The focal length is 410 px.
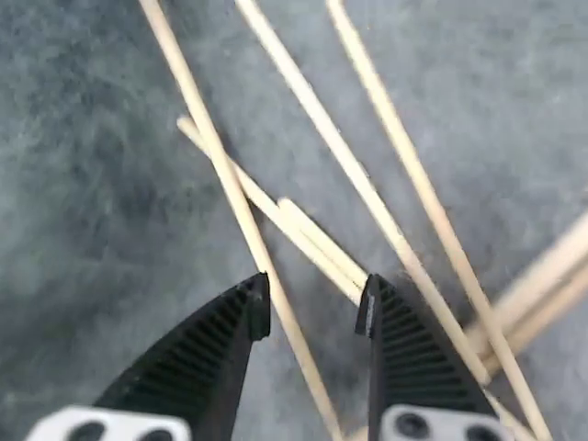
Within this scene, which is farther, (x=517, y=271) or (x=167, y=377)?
(x=517, y=271)

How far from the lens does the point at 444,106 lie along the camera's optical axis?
16.8 cm

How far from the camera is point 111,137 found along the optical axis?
0.504 feet

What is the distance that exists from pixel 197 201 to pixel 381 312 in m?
0.082

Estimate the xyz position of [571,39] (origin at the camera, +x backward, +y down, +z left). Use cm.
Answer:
(-17.3, -7.6, -11.3)

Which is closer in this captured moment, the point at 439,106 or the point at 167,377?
the point at 167,377

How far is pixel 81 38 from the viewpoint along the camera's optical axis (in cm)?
15.3

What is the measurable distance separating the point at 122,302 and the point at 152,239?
26mm

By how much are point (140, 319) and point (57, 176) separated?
0.197ft

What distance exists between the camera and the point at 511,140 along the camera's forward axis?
170mm

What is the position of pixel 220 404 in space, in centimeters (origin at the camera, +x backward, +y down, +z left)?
(-8.9, 3.9, 1.7)

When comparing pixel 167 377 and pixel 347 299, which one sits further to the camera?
pixel 347 299

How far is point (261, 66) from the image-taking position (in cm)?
16.0

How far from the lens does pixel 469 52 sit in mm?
169

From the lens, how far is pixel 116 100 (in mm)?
154

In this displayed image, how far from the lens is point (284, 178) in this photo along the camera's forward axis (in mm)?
161

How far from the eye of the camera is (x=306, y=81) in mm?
162

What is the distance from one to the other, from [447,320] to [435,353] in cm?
7.4

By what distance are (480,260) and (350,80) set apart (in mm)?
89

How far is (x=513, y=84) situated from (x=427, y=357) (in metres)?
0.129

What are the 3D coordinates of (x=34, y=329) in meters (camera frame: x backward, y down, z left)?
(-0.150, 0.039, 0.097)
